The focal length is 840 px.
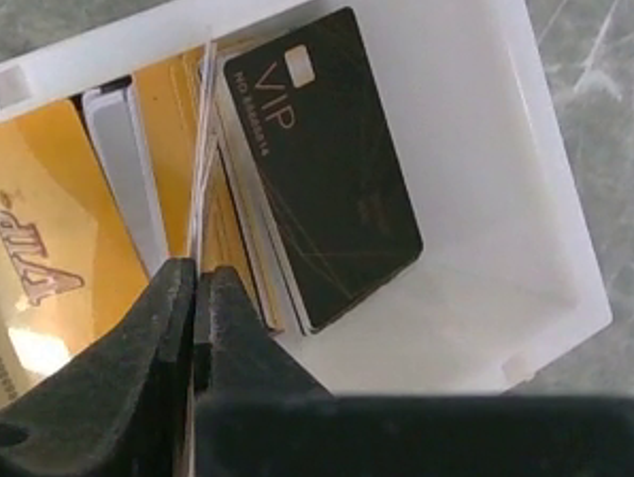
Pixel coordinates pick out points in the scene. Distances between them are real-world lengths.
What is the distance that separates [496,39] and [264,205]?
0.08m

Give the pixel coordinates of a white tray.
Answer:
(496, 79)

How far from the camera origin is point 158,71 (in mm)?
220

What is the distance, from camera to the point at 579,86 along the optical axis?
32.4 centimetres

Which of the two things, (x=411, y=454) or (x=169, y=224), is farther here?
(x=169, y=224)

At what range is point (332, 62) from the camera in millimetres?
249

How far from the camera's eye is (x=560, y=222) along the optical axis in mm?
228

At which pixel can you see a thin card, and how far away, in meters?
(209, 128), 0.225 meters

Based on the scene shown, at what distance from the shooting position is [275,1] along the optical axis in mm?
183

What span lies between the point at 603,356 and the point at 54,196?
23.1 centimetres

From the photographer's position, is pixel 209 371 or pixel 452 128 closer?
pixel 209 371

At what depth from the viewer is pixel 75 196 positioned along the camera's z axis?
223 mm

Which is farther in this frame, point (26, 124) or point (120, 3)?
point (120, 3)

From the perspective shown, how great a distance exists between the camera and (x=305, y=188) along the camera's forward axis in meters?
0.25

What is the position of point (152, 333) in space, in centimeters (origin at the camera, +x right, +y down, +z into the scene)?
(-2.1, 1.2, 10.7)

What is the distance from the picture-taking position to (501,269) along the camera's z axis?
0.25m

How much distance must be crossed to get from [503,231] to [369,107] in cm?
5.5

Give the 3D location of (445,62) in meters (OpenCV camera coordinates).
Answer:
(0.036, -0.049, 0.235)

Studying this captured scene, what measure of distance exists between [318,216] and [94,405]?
0.569 feet
